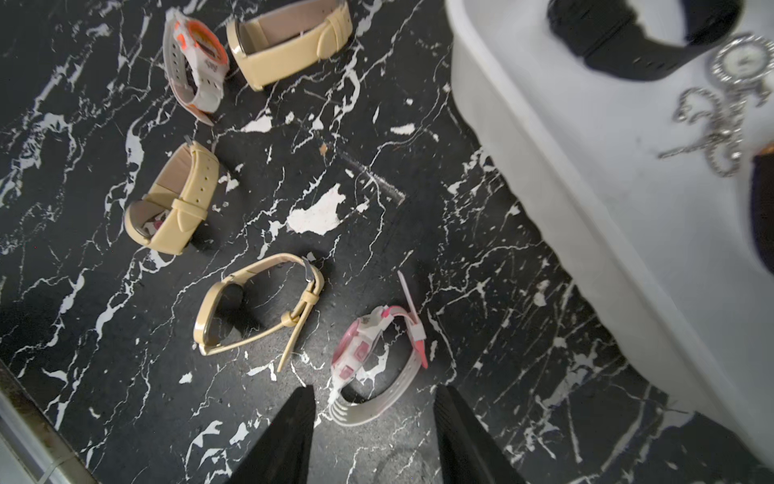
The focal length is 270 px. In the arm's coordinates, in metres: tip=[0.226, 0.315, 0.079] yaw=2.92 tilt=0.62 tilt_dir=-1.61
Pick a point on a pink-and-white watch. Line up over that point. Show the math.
Pink-and-white watch: pixel (368, 348)
Where the gripper would land: (393, 353)
Offset right in the image ≈ -0.010 m
Offset up in the image ≈ 0.008 m
Image right, in the arm's axes = (cos(yaw), sin(yaw)) = (cos(2.92), sin(2.92)) = (-0.976, 0.220)
Image up, in the arm's axes = (-sin(yaw), cos(yaw)) = (-0.220, -0.976)
Move = offset right × image right + offset up × image up = -0.010 × (-0.976, 0.220) + 0.008 × (-0.220, -0.976) = (0.008, -0.010) m
Target = tip + move = (0.226, 0.315) + (0.008, -0.010) = (0.234, 0.305) m
Length of the move = √(0.008² + (-0.010)²) = 0.013 m
Lined up already (within 0.02 m)? 0.013 < 0.02, so yes
